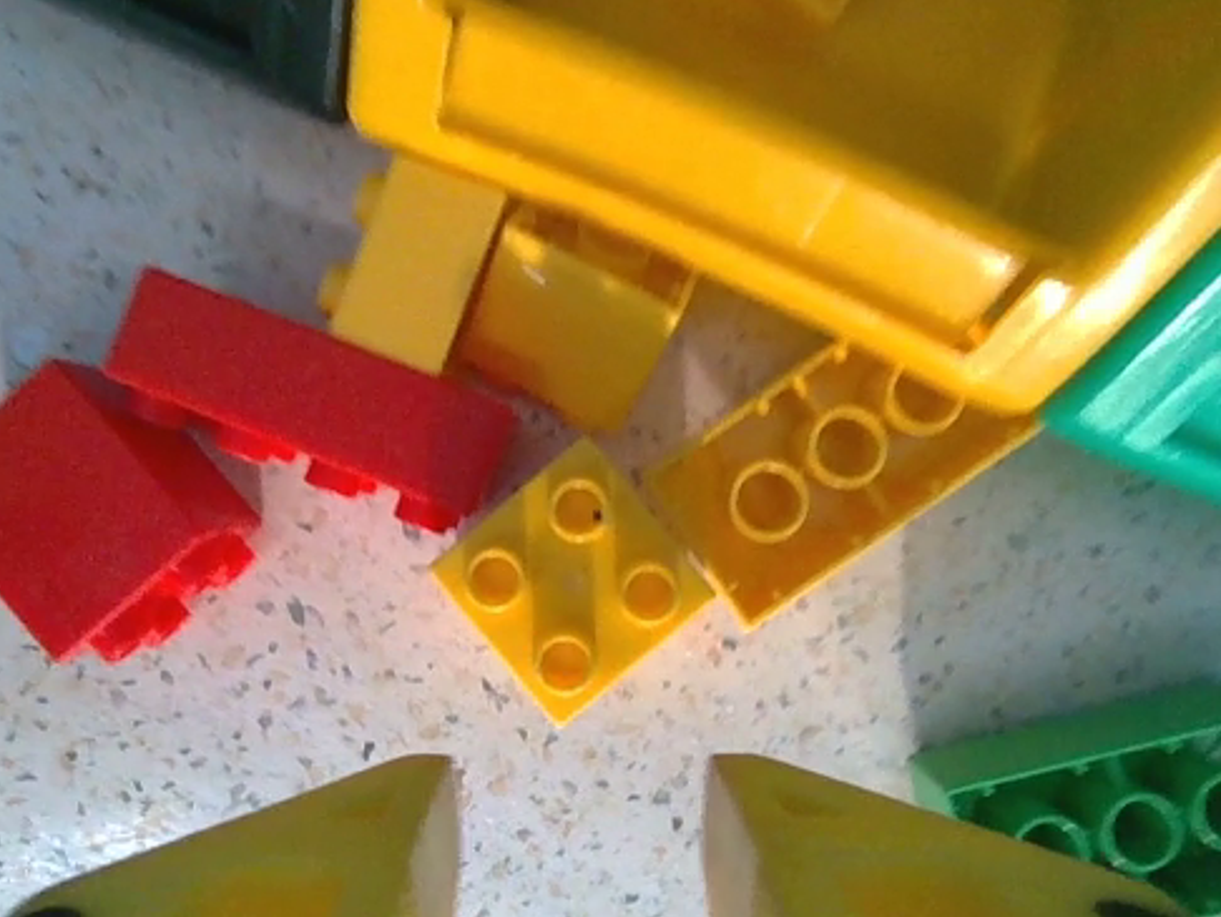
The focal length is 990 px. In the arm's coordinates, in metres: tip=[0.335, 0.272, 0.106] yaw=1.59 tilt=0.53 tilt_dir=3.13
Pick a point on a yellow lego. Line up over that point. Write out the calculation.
Yellow lego: at (571, 579)
Where the gripper would land: (574, 694)
Error right in the image ≈ -0.001 m
Error up in the image ≈ 0.017 m
Image right, in the arm's axes = (cos(yaw), sin(yaw)) = (cos(1.59), sin(1.59)) = (-0.019, 1.000)
Image up, in the arm's axes = (-sin(yaw), cos(yaw)) = (-1.000, -0.019)
Move = error right × image right + error up × image up = -0.001 × (-0.019, 1.000) + 0.017 × (-1.000, -0.019) = (-0.017, -0.001) m
Target = tip + move = (0.335, 0.272) + (-0.017, -0.001) = (0.318, 0.271) m
Distance to move = √((-0.017)² + (-0.001)²) = 0.017 m
Lined up to begin with (within 0.02 m)? 0.017 < 0.02, so yes
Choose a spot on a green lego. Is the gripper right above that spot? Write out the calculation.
Green lego: at (1192, 787)
Where the gripper would land: (574, 694)
Error right in the image ≈ 0.104 m
Error up in the image ≈ -0.021 m
Image right, in the arm's axes = (cos(yaw), sin(yaw)) = (cos(1.59), sin(1.59)) = (-0.019, 1.000)
Image up, in the arm's axes = (-sin(yaw), cos(yaw)) = (-1.000, -0.019)
Move = error right × image right + error up × image up = 0.104 × (-0.019, 1.000) + (-0.021) × (-1.000, -0.019) = (0.019, 0.104) m
Target = tip + move = (0.335, 0.272) + (0.019, 0.104) = (0.354, 0.376) m
Distance to move = √(0.019² + 0.104²) = 0.106 m
Lined up (within 0.02 m)? 0.106 ≥ 0.02, so no
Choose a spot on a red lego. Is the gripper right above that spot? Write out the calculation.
Red lego: at (96, 518)
Where the gripper would land: (574, 694)
Error right in the image ≈ -0.075 m
Error up in the image ≈ 0.027 m
Image right, in the arm's axes = (cos(yaw), sin(yaw)) = (cos(1.59), sin(1.59)) = (-0.019, 1.000)
Image up, in the arm's axes = (-sin(yaw), cos(yaw)) = (-1.000, -0.019)
Move = error right × image right + error up × image up = -0.075 × (-0.019, 1.000) + 0.027 × (-1.000, -0.019) = (-0.026, -0.076) m
Target = tip + move = (0.335, 0.272) + (-0.026, -0.076) = (0.309, 0.196) m
Distance to move = √((-0.026)² + (-0.076)²) = 0.080 m
Lined up (within 0.02 m)? 0.080 ≥ 0.02, so no
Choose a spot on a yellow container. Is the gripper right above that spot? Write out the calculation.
Yellow container: at (955, 172)
Where the gripper would land: (574, 694)
Error right in the image ≈ 0.073 m
Error up in the image ≈ 0.090 m
Image right, in the arm's axes = (cos(yaw), sin(yaw)) = (cos(1.59), sin(1.59)) = (-0.019, 1.000)
Image up, in the arm's axes = (-sin(yaw), cos(yaw)) = (-1.000, -0.019)
Move = error right × image right + error up × image up = 0.073 × (-0.019, 1.000) + 0.090 × (-1.000, -0.019) = (-0.091, 0.071) m
Target = tip + move = (0.335, 0.272) + (-0.091, 0.071) = (0.244, 0.343) m
Distance to move = √((-0.091)² + 0.071²) = 0.115 m
Lined up (within 0.02 m)? 0.115 ≥ 0.02, so no
